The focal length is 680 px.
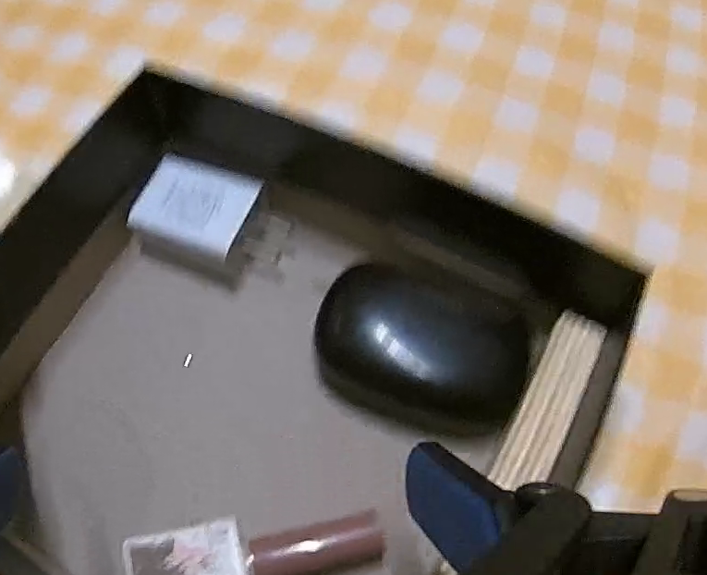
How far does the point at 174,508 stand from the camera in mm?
237

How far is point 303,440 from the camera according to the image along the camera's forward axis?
0.822ft

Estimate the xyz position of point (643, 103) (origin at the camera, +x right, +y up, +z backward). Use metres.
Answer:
(0.151, 0.091, -0.322)

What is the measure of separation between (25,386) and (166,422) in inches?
2.48

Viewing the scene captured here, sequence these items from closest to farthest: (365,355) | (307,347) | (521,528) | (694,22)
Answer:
(521,528)
(365,355)
(307,347)
(694,22)

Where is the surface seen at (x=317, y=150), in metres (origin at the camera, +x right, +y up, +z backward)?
(-0.012, 0.049, -0.245)

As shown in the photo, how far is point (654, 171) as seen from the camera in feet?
0.996

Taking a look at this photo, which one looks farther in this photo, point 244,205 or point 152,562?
point 244,205

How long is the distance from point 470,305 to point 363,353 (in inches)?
1.68

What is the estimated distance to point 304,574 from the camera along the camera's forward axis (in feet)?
0.716

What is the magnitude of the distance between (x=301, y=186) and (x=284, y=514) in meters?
0.126

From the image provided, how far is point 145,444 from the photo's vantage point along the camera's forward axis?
249 millimetres

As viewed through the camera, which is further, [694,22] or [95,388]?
[694,22]

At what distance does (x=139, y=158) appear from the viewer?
27.1 cm

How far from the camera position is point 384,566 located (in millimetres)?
230

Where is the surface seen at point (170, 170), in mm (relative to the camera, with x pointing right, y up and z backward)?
(-75, 49, -277)

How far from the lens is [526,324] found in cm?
24.6

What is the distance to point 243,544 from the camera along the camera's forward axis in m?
0.232

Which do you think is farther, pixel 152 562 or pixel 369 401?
pixel 369 401

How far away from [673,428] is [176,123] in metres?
0.237

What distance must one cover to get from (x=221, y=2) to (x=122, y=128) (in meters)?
0.145

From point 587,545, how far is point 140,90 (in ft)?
0.753

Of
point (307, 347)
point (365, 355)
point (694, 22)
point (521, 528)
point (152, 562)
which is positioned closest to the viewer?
point (521, 528)
